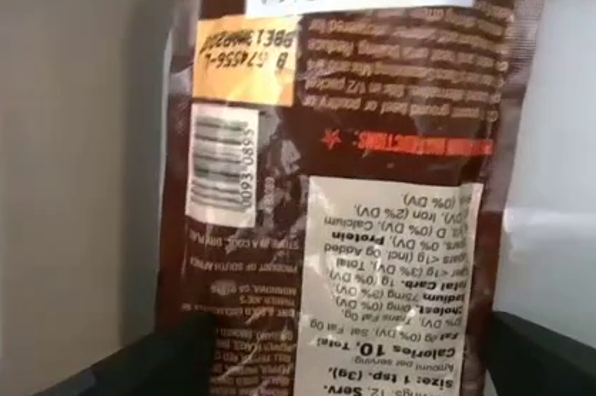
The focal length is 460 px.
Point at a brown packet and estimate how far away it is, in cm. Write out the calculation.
Location: (344, 104)
Endpoints: (162, 229), (498, 249)
Size in pixels = √((498 - 162)² + (249 - 229)²) = 337 px
Real size ≈ 7.1 cm
Depth = focal length × real size / size in pixels = 460 × 7.1 / 337 = 9.7 cm
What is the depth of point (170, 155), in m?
0.098
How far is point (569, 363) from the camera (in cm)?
7.6
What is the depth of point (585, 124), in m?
0.091
